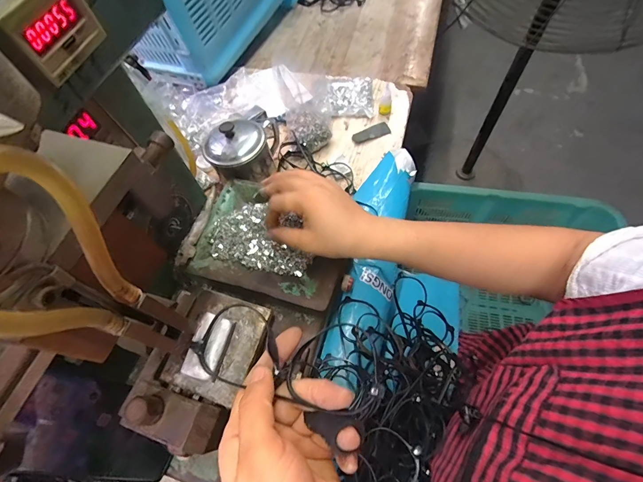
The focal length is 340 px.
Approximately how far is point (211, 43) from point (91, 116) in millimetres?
536

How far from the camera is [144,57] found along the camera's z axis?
2.471 ft

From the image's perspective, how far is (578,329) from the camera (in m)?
0.26

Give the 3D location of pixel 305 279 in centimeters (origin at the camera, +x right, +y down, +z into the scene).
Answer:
(-2.0, 4.9, 42.5)

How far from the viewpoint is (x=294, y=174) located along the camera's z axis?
1.318 ft

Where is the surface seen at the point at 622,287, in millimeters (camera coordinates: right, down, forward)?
(228, 35, 253)

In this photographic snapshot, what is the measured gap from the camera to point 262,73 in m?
0.83

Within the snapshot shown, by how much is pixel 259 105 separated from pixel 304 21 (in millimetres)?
599

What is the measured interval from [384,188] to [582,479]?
44.3 centimetres

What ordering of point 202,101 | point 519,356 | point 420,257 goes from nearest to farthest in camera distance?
point 519,356 → point 420,257 → point 202,101

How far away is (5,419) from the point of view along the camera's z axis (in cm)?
15.0

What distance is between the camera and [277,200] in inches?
14.70

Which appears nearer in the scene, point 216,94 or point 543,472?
point 543,472

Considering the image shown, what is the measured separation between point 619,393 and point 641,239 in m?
0.15

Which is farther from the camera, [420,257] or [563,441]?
[420,257]

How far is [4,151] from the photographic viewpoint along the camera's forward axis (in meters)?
0.09

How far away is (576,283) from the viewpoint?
30.8 centimetres

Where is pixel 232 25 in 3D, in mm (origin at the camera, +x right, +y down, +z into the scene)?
(-199, -480, 748)

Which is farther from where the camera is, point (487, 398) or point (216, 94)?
point (216, 94)

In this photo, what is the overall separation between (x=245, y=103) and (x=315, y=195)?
467 mm

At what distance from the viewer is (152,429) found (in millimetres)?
240

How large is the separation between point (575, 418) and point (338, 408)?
0.16 m

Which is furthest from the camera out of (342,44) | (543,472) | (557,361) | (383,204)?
(342,44)
